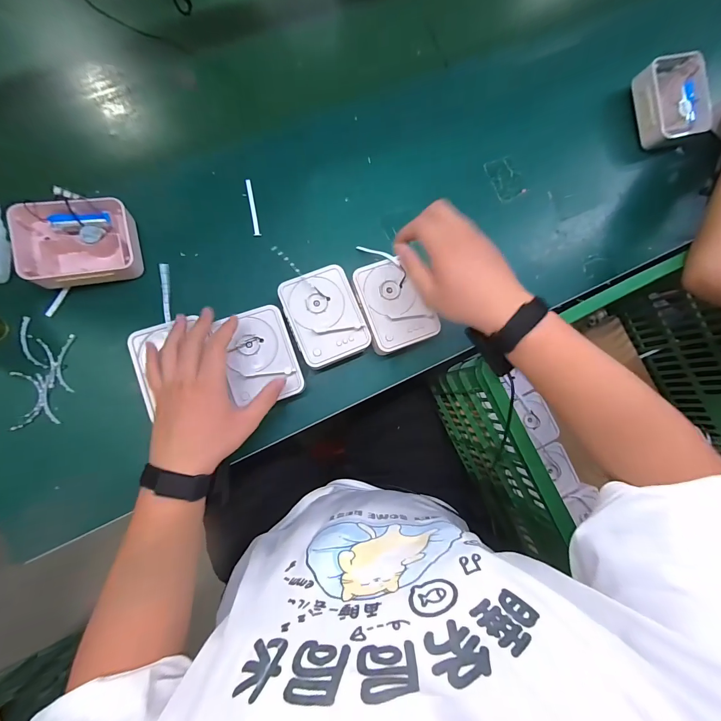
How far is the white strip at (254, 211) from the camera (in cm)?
49.9
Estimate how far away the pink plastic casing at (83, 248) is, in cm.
44.6
